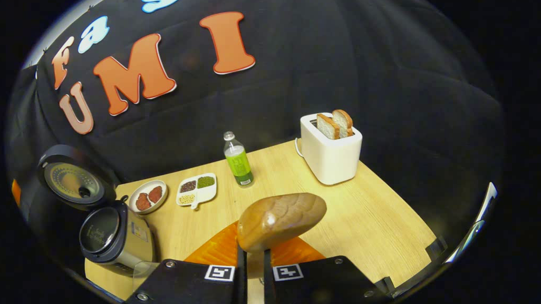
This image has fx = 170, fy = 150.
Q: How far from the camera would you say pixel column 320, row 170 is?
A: 45.1 cm
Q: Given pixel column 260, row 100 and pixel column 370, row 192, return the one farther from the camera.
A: Pixel column 260, row 100
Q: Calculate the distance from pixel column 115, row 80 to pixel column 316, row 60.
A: 87.3 cm
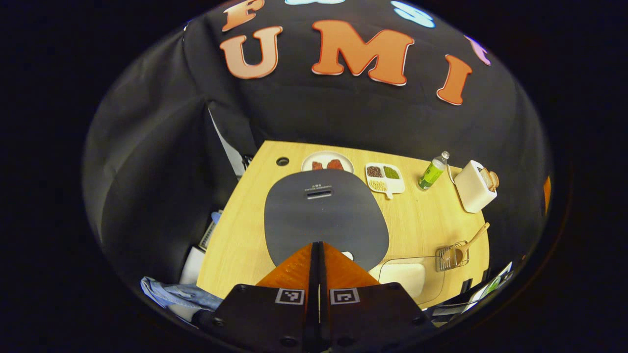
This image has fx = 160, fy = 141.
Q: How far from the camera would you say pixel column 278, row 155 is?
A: 68.4 cm
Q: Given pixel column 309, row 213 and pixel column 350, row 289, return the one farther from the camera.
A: Pixel column 309, row 213
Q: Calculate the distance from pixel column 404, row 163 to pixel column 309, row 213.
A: 60.8 cm
